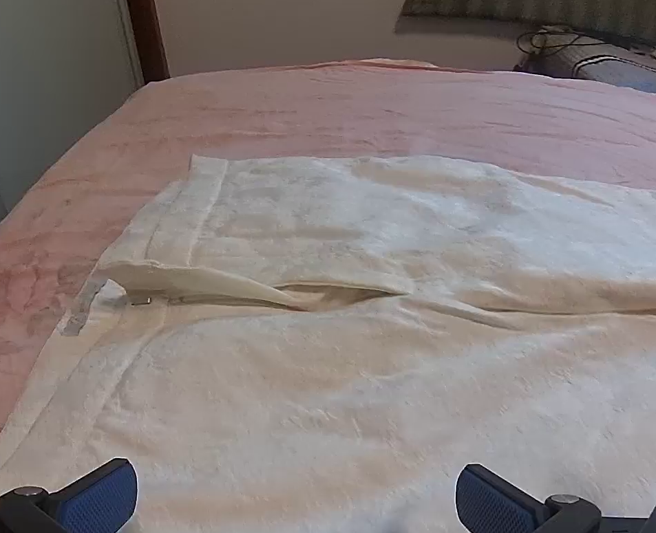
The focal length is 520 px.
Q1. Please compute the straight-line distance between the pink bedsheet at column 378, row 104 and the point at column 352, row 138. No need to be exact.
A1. 107 mm

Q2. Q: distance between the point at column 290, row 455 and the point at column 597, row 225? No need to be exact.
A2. 280 mm

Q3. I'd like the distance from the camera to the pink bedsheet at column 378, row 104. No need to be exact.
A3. 583 mm

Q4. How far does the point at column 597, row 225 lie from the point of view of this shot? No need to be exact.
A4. 347 mm

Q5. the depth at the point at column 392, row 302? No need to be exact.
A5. 270 mm

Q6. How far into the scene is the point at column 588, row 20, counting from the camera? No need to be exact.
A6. 1249 mm

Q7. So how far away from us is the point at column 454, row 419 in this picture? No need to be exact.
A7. 220 mm

